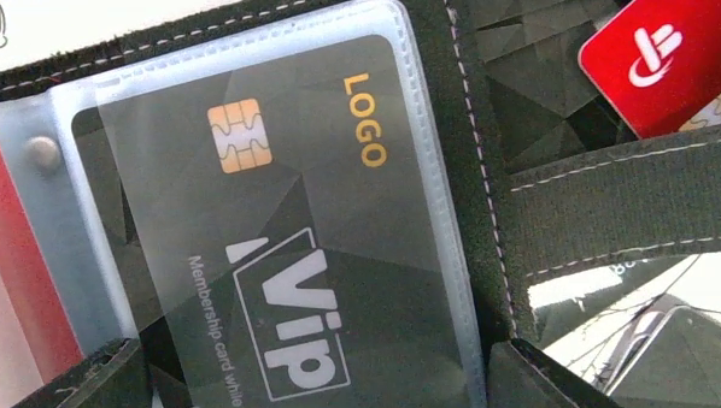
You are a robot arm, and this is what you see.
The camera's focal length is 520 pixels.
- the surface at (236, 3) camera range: 0.086 m
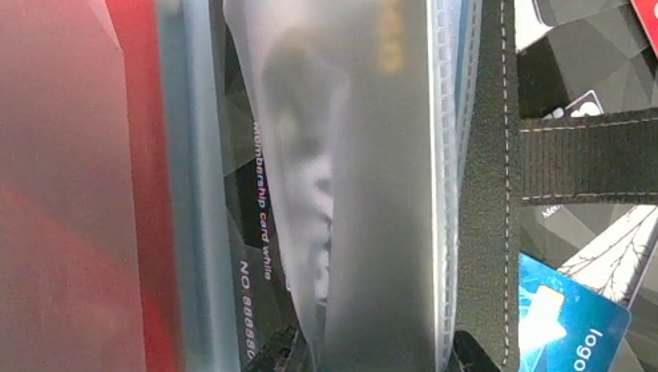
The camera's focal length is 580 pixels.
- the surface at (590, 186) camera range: 0.135 m
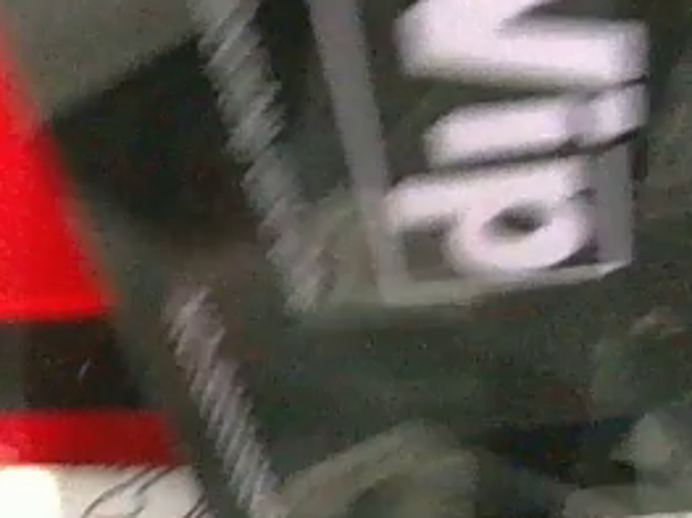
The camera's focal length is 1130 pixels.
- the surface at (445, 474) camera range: 0.083 m
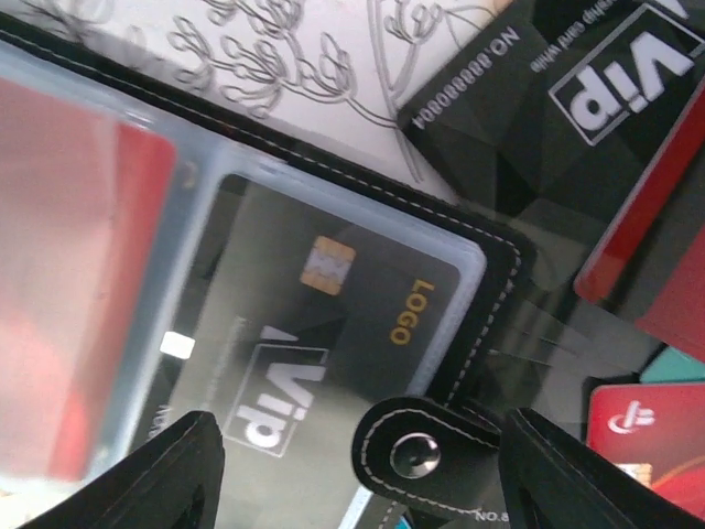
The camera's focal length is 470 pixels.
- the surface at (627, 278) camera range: 0.106 m
